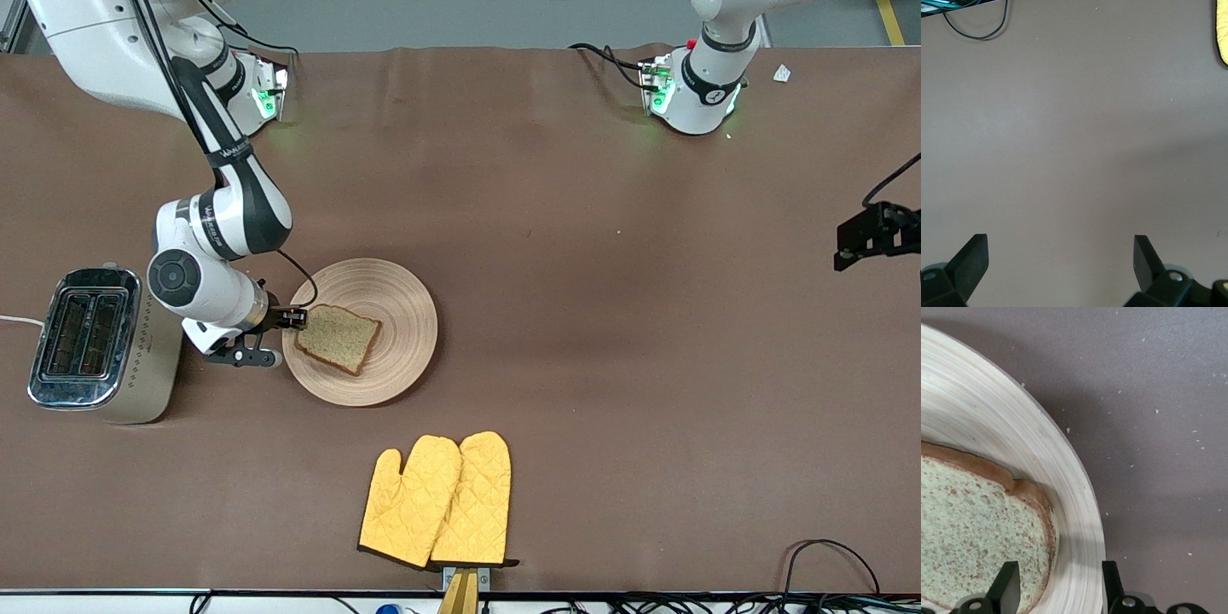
Is the plate at (968, 392) in excess of 10 inches from the lens? Answer: no
Can you measure the bread at (934, 520) to the plate at (968, 392) in inches? Answer: roughly 3.2 inches
Range to the bread at (934, 520) in inches? Answer: roughly 7.4 inches
is the camera less than 15 inches away from point (1051, 446) Answer: yes
What's the distance to point (1039, 542) from the camera position in inches? Answer: roughly 7.0 inches
